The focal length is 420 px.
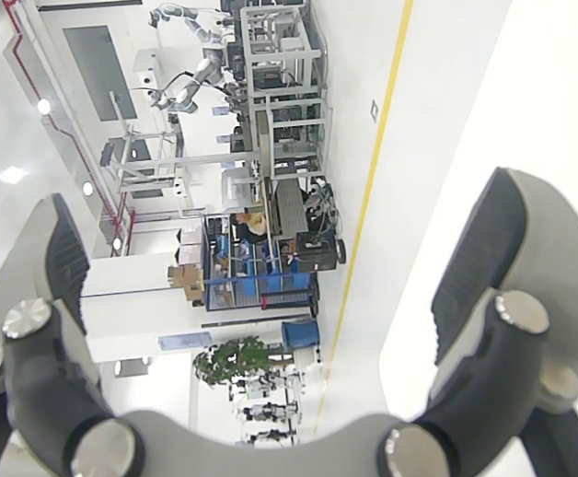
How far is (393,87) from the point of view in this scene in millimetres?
2554

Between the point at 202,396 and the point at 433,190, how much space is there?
259.51 inches

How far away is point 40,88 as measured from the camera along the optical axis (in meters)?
6.28

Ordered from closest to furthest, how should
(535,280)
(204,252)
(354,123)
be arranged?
(535,280) → (354,123) → (204,252)

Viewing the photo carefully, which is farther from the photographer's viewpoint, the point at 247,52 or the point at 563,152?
the point at 247,52

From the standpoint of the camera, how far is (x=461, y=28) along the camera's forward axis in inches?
65.93

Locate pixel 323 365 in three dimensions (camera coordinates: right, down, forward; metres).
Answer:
(0.464, 1.722, 6.300)

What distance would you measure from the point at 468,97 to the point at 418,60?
55.8cm

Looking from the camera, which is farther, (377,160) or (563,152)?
(377,160)

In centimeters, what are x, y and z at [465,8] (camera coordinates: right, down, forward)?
(74.4, -97.7, 162.5)

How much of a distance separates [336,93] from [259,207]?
66.68 inches

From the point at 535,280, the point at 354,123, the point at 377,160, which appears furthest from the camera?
the point at 354,123

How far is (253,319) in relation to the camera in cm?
629.9

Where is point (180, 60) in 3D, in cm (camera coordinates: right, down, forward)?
(-180.4, -297.8, 628.6)

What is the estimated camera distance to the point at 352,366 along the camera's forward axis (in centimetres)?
456.5

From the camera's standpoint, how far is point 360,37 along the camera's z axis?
2957 millimetres

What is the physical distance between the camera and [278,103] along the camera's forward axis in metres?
4.10

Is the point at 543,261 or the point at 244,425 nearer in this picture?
the point at 543,261

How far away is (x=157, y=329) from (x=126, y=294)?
784 millimetres

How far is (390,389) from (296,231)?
154.63 inches

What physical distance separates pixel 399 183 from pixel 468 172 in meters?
2.31

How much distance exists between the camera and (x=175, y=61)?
6.29 m

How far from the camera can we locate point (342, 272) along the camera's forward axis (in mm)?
4566
